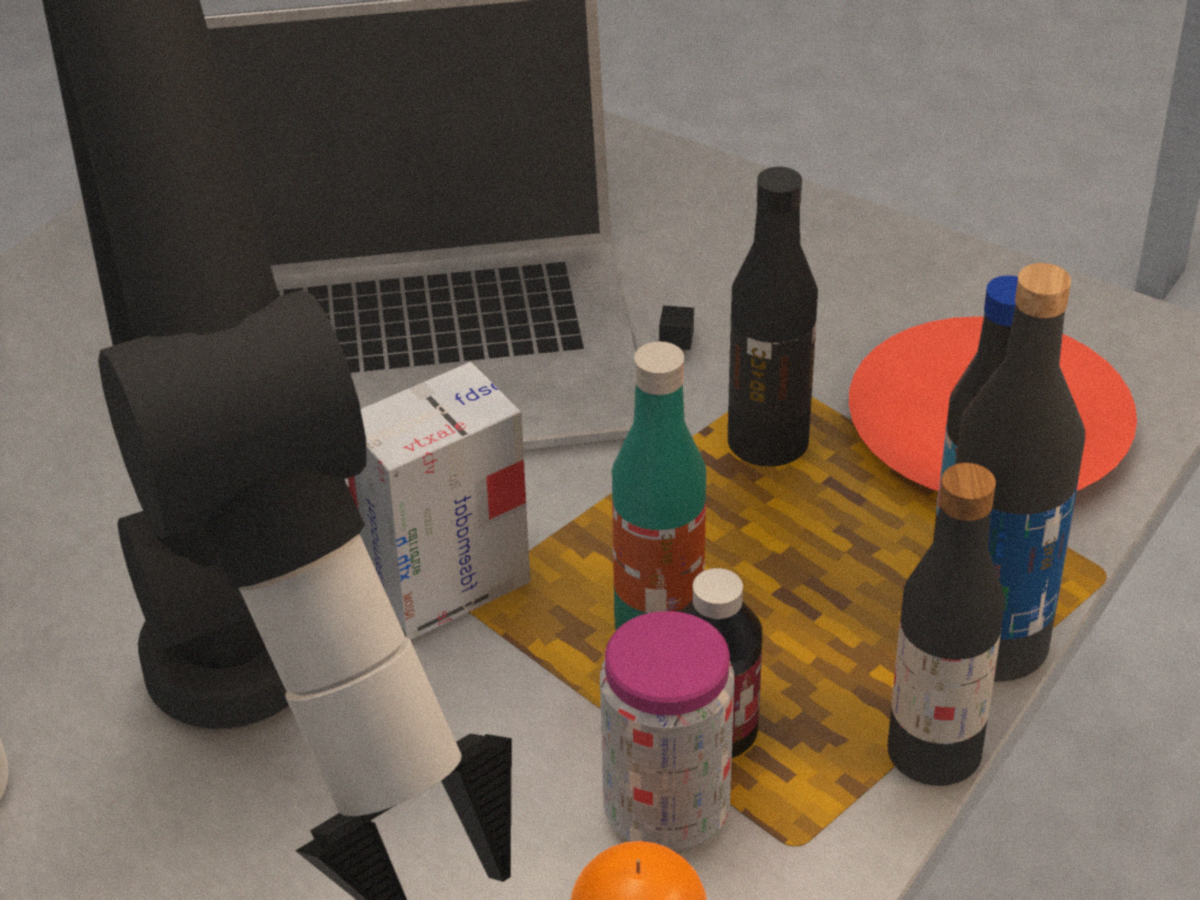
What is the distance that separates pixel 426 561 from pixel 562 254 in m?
0.42

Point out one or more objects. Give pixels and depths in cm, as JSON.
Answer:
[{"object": "bottle", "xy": [773, 331], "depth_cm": 153.1}, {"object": "laptop", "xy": [442, 195], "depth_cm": 176.9}]

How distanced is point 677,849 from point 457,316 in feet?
1.78

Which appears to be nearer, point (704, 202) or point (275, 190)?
point (275, 190)

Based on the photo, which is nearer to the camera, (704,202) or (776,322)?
(776,322)

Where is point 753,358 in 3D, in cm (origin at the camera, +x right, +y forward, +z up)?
(10.7, 155.2, 6.4)

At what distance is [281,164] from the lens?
1742 millimetres

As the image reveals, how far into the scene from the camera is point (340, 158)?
1.75 metres

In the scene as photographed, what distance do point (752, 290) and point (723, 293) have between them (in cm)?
24.8

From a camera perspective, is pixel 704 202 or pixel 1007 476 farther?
pixel 704 202

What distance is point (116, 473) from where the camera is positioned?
1.62m

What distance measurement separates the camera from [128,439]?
0.97 meters

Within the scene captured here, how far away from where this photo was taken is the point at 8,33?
3.49 meters

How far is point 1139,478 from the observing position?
1601mm

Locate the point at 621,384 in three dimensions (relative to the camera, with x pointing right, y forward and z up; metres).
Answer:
(0.016, 1.670, 0.049)

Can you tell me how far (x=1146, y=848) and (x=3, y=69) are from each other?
210.9 centimetres

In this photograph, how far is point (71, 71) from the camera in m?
1.01

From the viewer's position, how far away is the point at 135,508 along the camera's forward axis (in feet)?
5.23
